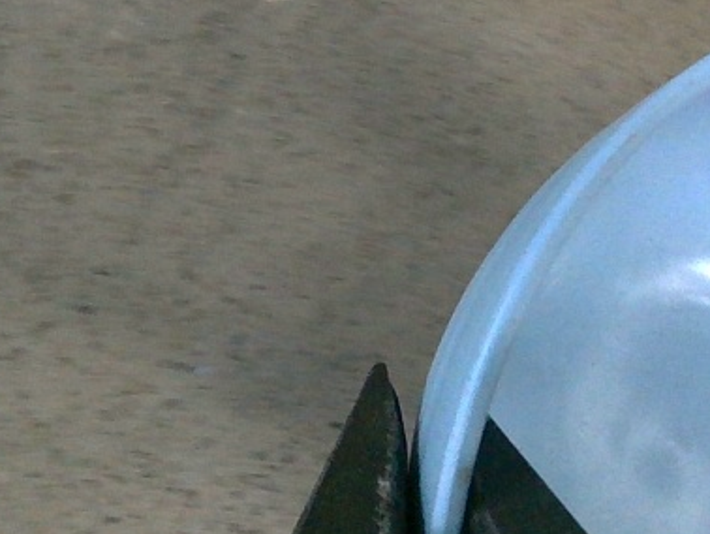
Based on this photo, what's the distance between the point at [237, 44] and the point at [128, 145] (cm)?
5.0 cm
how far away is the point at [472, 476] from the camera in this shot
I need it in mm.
78 mm
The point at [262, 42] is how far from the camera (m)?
0.231 m
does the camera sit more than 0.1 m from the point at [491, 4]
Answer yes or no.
yes
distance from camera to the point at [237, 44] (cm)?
22.6 cm
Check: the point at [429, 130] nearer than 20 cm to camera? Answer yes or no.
no
